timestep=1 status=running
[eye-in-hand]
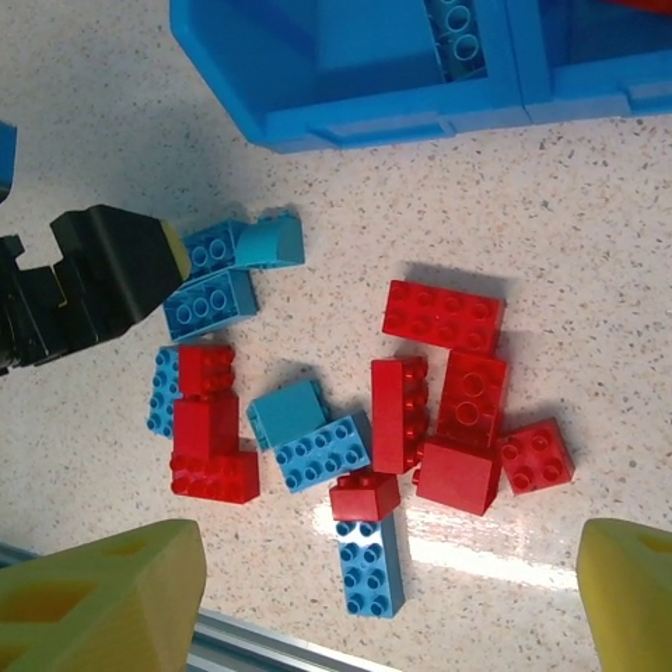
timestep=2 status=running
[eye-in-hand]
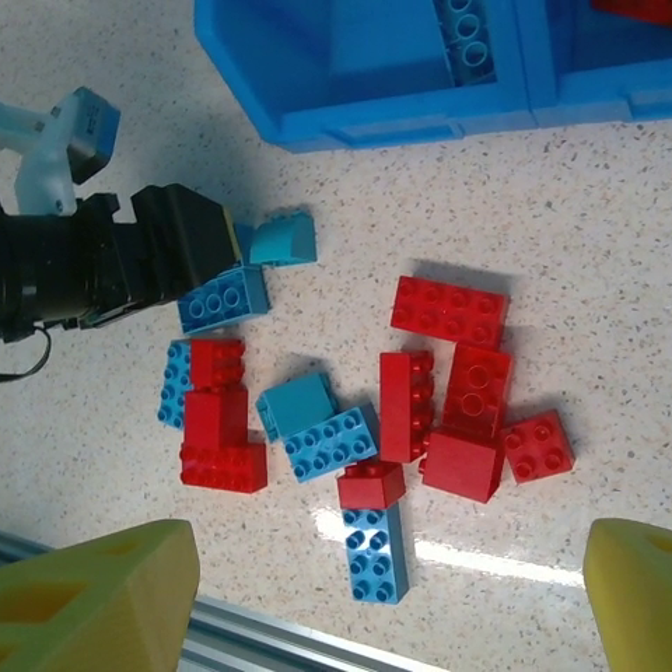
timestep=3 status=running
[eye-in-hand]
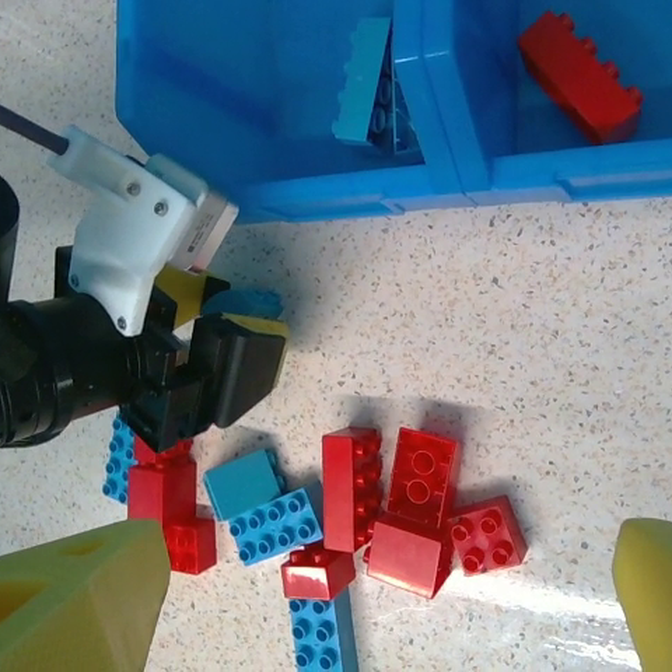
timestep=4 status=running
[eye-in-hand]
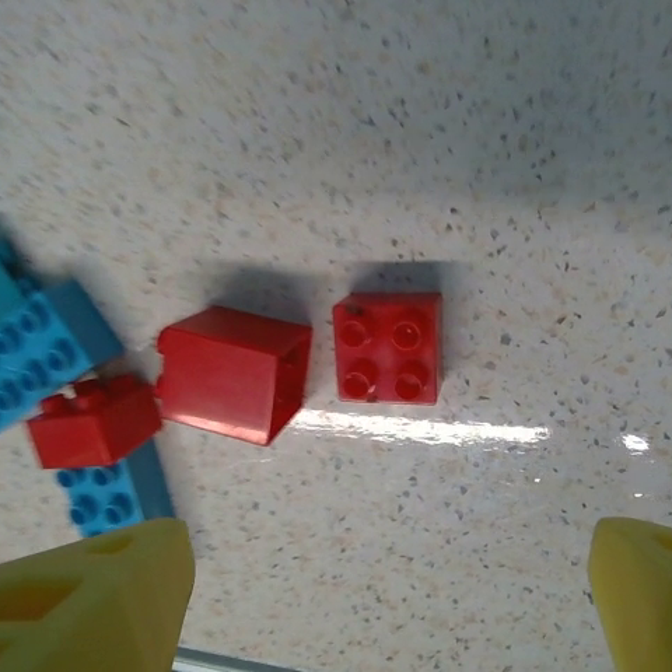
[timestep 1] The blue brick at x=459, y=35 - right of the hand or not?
yes

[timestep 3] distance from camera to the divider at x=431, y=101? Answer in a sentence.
That's 20.7 cm.

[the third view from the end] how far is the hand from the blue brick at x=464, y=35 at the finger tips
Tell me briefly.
About 29.3 cm from the blue brick at x=464, y=35.

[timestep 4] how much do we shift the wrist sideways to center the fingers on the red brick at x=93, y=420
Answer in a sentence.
It's 10.0 cm to the left.

